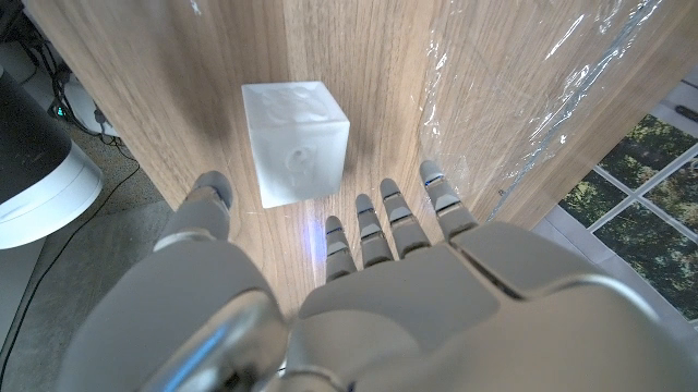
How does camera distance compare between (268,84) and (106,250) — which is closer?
(268,84)

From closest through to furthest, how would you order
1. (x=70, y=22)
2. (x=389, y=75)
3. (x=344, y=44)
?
(x=70, y=22) → (x=344, y=44) → (x=389, y=75)

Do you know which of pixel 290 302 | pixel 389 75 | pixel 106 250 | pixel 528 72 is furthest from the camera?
pixel 106 250

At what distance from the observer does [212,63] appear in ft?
0.46

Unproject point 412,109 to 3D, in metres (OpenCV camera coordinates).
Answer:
(0.063, -0.077, 0.220)

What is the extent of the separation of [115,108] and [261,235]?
15.2cm

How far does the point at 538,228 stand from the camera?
2.206 feet

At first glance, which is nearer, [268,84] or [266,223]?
[268,84]

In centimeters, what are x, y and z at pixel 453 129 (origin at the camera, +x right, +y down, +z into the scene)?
(11.8, -7.2, 26.0)

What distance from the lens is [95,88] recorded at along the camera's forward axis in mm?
128

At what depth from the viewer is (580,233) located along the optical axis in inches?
22.76

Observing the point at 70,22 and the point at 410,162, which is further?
the point at 410,162

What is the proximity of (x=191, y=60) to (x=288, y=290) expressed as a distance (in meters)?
0.30

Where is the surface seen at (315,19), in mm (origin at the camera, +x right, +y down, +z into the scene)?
(-16, -100, 144)

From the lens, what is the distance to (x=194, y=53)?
134mm

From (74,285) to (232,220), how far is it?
1.30 m

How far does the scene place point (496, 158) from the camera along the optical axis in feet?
1.11

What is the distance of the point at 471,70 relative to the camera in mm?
215

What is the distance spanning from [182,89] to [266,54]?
53 millimetres

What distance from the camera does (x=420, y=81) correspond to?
0.20 meters

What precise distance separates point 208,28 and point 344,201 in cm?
18.3

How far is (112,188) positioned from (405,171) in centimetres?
141.5

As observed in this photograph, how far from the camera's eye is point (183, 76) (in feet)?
0.46
